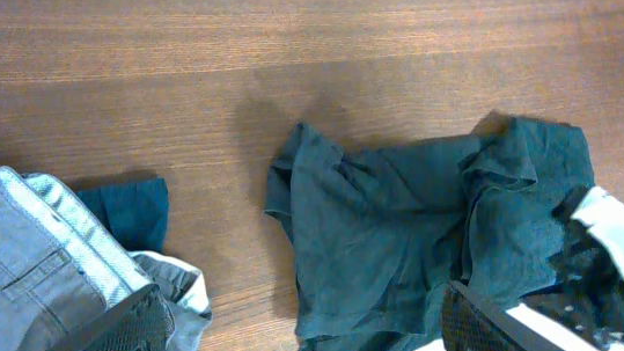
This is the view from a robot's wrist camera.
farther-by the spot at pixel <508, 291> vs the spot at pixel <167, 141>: 5.9 cm.
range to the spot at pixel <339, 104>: 45.1 cm.
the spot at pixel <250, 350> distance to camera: 40.0 cm.
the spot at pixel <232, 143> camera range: 41.1 cm.
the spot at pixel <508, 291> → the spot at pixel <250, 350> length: 30.7 cm.
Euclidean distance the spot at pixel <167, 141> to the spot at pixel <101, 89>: 8.3 cm.
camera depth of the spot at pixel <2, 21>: 35.6 cm.
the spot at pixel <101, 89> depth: 37.6 cm.
